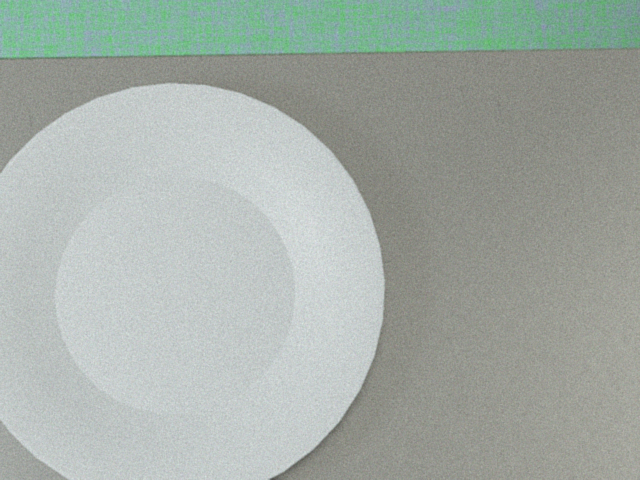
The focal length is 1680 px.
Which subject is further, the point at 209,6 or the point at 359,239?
the point at 209,6

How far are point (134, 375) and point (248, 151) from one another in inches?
6.14

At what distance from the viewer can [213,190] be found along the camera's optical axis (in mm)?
1050

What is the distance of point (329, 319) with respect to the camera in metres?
1.03

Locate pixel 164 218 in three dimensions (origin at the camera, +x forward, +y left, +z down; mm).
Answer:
(1048, 97, -13)

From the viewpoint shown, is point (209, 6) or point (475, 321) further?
point (209, 6)

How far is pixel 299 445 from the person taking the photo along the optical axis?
3.299 ft

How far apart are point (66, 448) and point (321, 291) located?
18.2cm

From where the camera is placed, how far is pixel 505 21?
2050 mm

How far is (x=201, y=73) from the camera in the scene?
42.02 inches

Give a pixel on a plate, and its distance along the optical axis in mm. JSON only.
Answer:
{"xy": [181, 288], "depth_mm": 1040}

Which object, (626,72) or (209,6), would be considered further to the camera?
(209,6)

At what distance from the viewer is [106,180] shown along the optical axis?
1.05m

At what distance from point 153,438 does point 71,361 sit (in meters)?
0.07

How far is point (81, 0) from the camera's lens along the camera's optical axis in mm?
2059

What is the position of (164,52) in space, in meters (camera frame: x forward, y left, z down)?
(2.047, 0.190, -0.229)

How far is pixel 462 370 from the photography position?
1.03m

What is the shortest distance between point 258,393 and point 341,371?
54 millimetres
